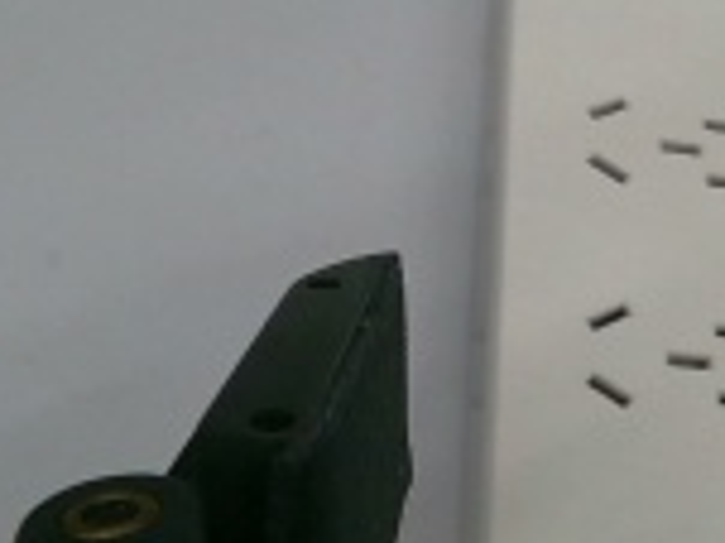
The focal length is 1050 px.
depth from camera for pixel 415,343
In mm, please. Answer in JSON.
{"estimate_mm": 201}
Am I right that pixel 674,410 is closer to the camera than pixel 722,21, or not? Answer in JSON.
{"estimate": true}
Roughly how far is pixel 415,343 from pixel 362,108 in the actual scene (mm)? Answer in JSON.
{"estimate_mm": 54}
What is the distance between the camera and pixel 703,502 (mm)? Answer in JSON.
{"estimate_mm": 162}
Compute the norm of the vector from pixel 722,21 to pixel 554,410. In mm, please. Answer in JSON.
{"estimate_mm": 92}
